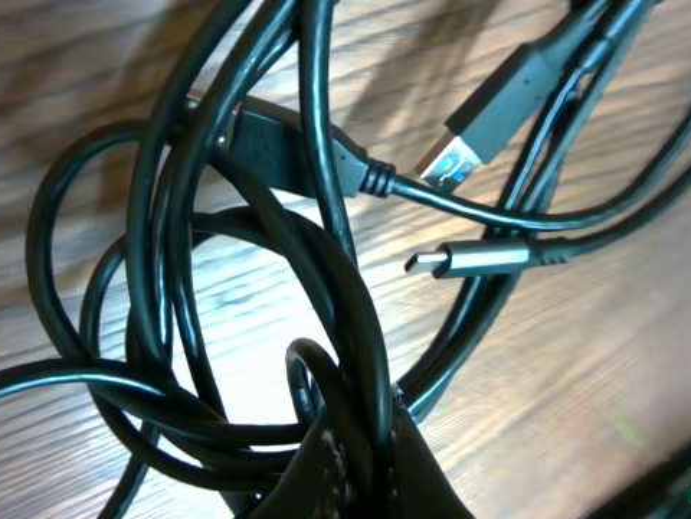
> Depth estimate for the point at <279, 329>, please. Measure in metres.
0.168m.
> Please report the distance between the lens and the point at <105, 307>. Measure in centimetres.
Around 13.9cm.
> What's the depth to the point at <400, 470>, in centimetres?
Around 6.4cm.
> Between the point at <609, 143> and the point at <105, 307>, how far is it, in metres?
Around 0.207m.
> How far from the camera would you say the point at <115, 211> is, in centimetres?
Its depth is about 12.9cm.
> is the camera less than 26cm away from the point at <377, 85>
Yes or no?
Yes
